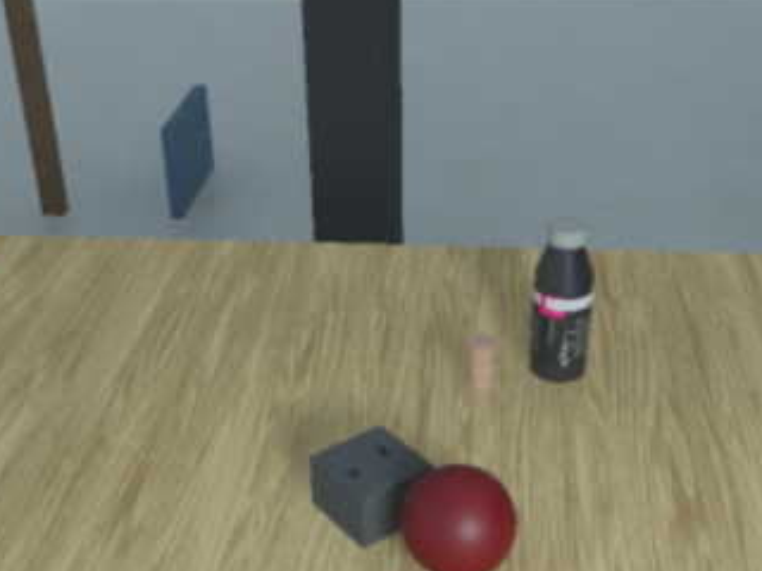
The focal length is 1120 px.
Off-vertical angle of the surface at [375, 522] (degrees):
0 deg
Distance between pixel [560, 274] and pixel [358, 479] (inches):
10 in
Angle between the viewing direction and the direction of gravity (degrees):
62 deg
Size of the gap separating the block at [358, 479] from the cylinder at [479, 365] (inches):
5 in
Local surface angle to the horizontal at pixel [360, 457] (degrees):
0 deg
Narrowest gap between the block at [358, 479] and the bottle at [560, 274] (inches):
7 in
